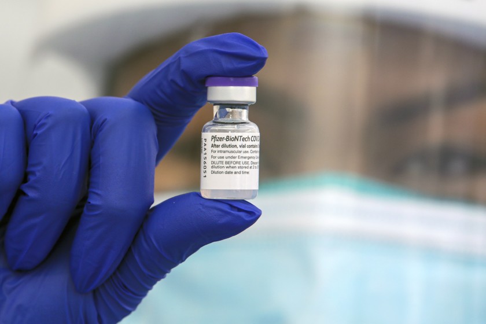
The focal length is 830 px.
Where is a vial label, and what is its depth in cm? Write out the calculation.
Position in the image: (229, 161)
Opposite edges: (201, 170), (259, 150)
Size in the image = sqrt((259 - 201)^2 + (170 - 150)^2) = 61 px
Physical size: about 1.8 cm
Distance from the camera = focal length * physical size / size in the image = 830 * 1.8 / 61 = 24.5 cm
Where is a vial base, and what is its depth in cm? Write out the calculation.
Position in the image: (228, 194)
Opposite edges: (201, 194), (256, 194)
Size in the image = 256 - 201 = 55 px
Physical size: about 1.6 cm
Distance from the camera = focal length * physical size / size in the image = 830 * 1.6 / 55 = 24.1 cm
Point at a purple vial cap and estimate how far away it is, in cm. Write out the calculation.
Position in the image: (231, 81)
Opposite edges: (206, 81), (257, 81)
Size in the image = 257 - 206 = 51 px
Physical size: about 1.5 cm
Distance from the camera = focal length * physical size / size in the image = 830 * 1.5 / 51 = 24.4 cm
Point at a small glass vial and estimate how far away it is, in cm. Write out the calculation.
Position in the image: (229, 141)
Opposite edges: (228, 198), (232, 77)
Size in the image = sqrt((232 - 228)^2 + (198 - 77)^2) = 121 px
Physical size: about 3.4 cm
Distance from the camera = focal length * physical size / size in the image = 830 * 3.4 / 121 = 23.3 cm
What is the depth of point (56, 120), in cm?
25.7
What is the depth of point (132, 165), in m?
0.255
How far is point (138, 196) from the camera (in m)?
0.256
